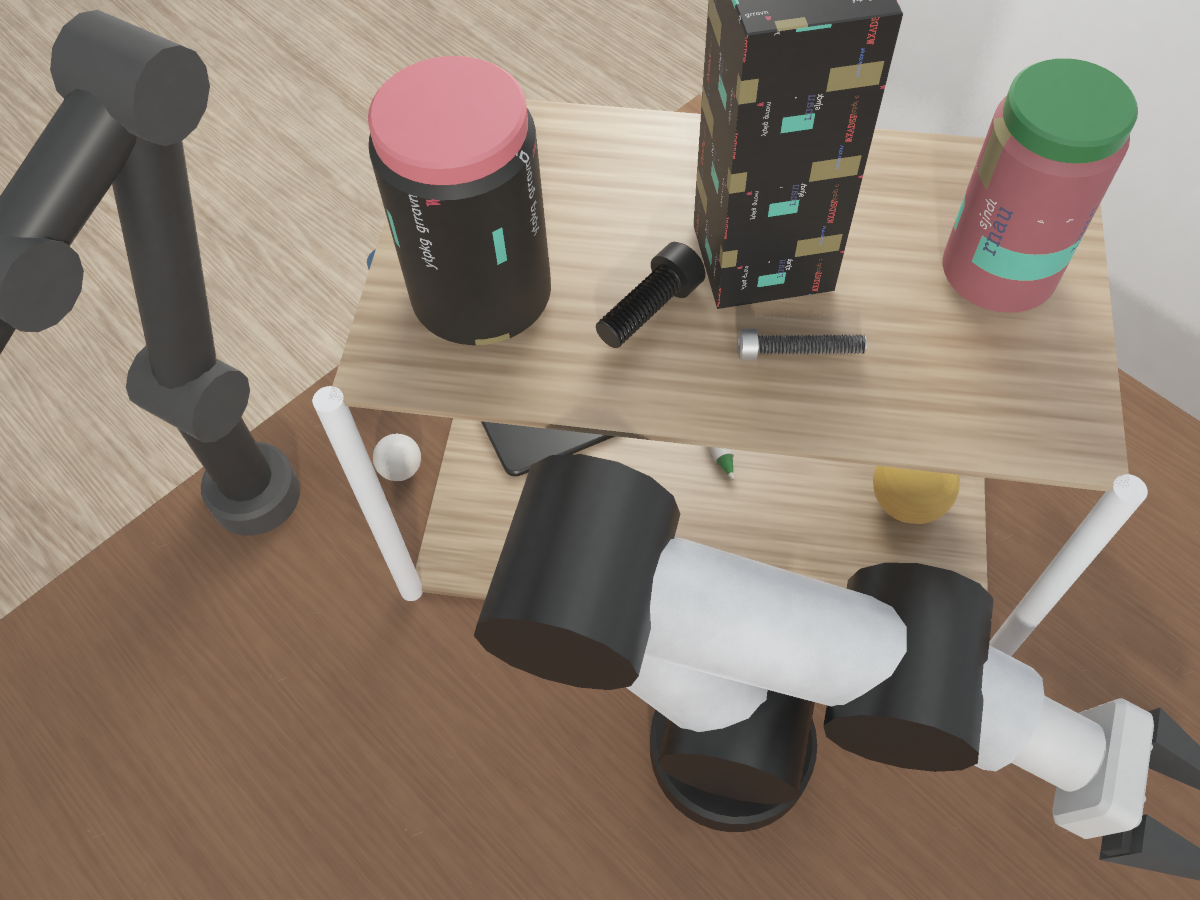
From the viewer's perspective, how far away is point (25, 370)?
5.903 ft

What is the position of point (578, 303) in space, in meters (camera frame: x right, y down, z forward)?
(-0.013, -0.090, 0.679)

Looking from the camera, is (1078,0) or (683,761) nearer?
(683,761)

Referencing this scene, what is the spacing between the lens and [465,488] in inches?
36.70

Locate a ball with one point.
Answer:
(396, 457)

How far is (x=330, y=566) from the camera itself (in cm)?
90.5

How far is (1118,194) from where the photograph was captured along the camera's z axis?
1172 mm

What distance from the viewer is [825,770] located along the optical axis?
81.2 centimetres

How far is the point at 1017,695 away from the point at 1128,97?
0.338 meters

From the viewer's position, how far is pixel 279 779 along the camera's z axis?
819 mm

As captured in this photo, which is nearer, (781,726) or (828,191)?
(828,191)

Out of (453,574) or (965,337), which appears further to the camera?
(453,574)

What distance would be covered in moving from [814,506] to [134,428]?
48.23 inches

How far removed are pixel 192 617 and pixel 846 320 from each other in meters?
0.562

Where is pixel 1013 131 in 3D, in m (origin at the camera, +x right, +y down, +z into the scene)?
(0.211, -0.162, 0.567)

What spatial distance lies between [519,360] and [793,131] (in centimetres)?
20.7

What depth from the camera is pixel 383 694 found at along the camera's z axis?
0.850 m

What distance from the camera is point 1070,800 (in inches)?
26.87
